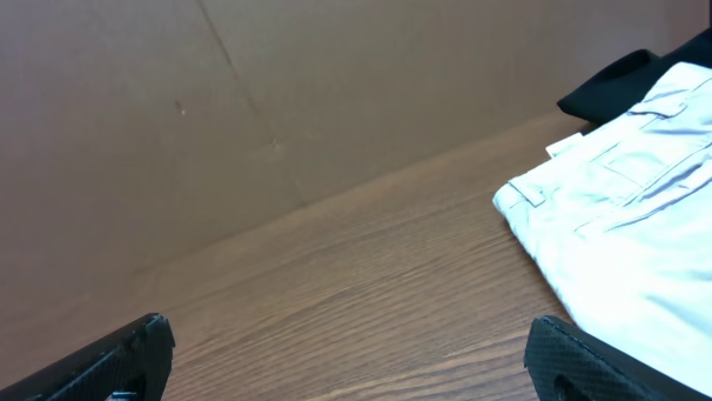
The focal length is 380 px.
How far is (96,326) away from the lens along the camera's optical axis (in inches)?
22.31

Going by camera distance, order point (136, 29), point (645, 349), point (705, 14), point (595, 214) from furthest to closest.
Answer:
point (705, 14)
point (136, 29)
point (595, 214)
point (645, 349)

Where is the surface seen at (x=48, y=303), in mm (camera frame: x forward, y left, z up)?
(709, 583, -196)

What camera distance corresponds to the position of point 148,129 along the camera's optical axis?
22.51 inches

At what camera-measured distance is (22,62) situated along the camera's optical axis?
0.514 metres

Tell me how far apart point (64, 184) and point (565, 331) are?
73.3cm

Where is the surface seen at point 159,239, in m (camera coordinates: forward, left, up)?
(0.659, 0.344, -0.068)

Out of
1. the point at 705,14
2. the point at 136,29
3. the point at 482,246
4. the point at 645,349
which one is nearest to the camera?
the point at 645,349

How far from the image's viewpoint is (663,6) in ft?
1.778

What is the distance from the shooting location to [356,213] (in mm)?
558

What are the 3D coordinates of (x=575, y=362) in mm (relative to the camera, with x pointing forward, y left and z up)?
(77, -44, -33)

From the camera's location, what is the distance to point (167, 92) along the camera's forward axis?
0.549 m

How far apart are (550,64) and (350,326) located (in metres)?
0.483

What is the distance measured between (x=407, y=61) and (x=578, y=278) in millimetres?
386

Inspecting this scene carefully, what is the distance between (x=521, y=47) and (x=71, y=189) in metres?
0.737

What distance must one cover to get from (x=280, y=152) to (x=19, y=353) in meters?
0.519

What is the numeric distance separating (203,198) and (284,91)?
227 millimetres

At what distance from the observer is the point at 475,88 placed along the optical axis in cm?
57.8

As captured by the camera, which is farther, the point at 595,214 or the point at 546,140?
the point at 546,140

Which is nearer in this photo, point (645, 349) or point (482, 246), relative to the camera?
point (645, 349)

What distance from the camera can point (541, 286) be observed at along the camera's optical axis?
0.319 metres

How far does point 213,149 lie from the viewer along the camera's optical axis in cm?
59.3

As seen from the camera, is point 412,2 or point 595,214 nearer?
point 595,214
